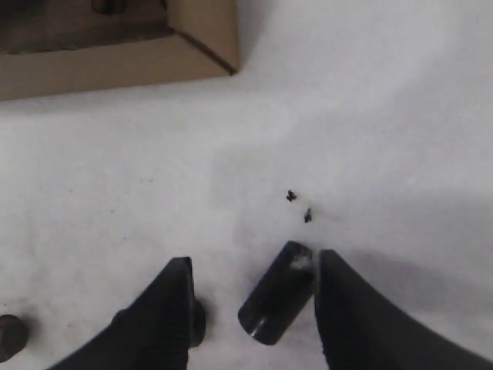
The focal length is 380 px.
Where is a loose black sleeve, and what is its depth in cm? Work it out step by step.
Pixel: (277, 293)
Edge pixels: (251, 336), (312, 250)
Size in the image = sqrt((312 - 251)**2 + (336 - 250)**2) = 105 px
True size ~ 3.6 cm
Depth = focal length * true size / size in the image = 380 * 3.6 / 105 = 13.0 cm
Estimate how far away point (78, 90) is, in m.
0.157
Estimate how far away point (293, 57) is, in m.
0.138
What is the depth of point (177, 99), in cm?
15.0
